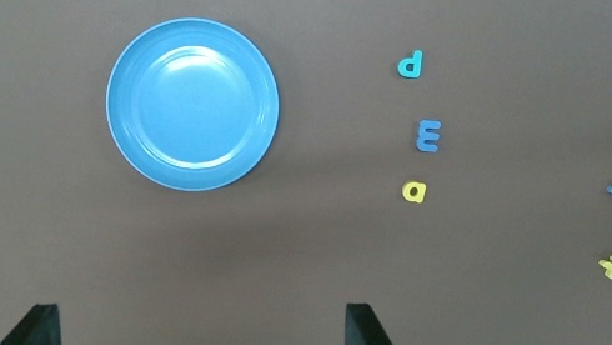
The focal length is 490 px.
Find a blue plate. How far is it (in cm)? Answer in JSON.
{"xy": [191, 103], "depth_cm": 57.0}
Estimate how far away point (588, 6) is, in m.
0.538
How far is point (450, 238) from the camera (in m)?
0.582
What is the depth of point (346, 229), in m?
0.587
